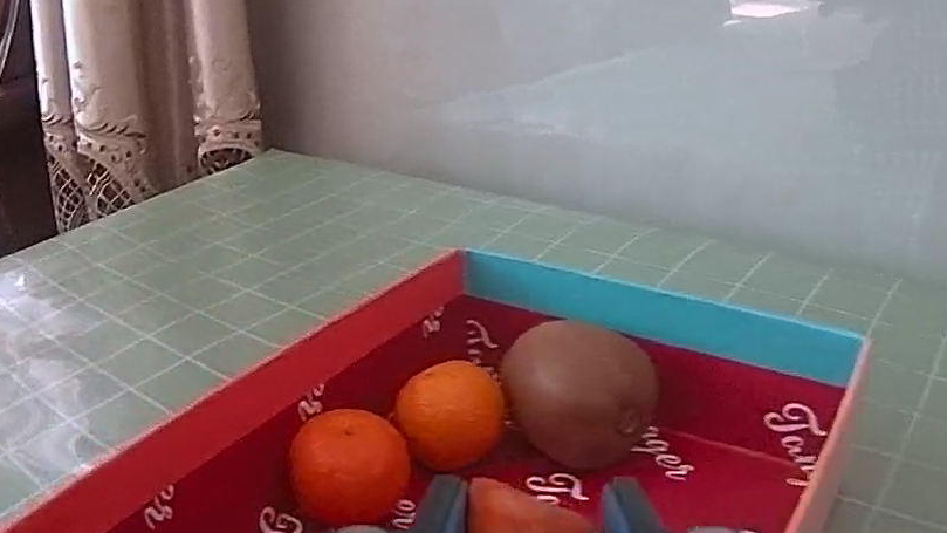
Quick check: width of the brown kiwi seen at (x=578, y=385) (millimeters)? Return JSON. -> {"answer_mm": 56}
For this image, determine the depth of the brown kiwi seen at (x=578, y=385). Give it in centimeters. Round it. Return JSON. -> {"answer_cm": 30}
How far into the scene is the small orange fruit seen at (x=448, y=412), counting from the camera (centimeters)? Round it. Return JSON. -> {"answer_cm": 30}
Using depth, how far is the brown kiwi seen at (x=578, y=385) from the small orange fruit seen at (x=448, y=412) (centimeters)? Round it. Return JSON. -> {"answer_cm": 5}
